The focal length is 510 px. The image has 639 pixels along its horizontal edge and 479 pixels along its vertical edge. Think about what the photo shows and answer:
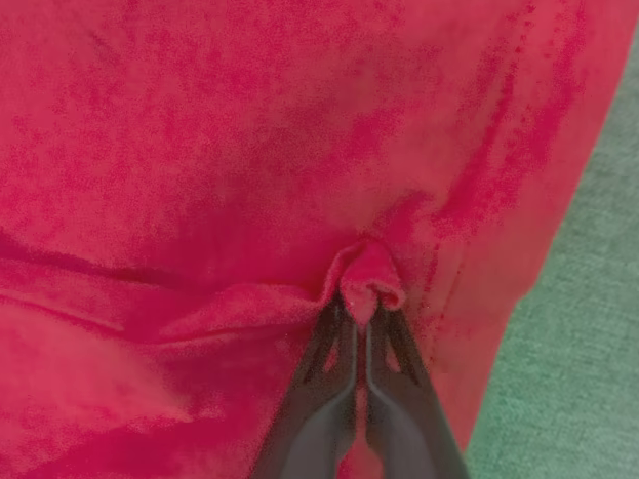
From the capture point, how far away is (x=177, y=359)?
96 millimetres

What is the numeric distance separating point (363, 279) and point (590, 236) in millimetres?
43

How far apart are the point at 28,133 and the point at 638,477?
0.454 feet

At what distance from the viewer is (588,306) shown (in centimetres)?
9.3

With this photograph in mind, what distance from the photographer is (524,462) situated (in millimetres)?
105

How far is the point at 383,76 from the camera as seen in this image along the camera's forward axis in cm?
8.2

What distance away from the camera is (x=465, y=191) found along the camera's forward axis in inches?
3.31

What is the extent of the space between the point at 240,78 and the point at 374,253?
3.7cm

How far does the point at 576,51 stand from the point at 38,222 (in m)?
0.099

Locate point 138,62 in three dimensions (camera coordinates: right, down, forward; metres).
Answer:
(-0.030, -0.030, 0.085)

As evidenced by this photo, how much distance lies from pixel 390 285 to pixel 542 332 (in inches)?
1.40

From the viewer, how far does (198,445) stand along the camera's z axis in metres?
0.101

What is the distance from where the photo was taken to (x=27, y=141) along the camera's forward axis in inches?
3.58

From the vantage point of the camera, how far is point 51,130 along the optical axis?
9.0 centimetres

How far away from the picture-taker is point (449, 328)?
0.293 feet

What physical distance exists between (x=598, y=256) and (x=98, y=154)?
0.092 metres

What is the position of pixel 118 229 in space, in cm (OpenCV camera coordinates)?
(-3.6, -0.2, 9.4)

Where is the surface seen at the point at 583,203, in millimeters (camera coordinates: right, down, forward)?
(47, -6, 88)
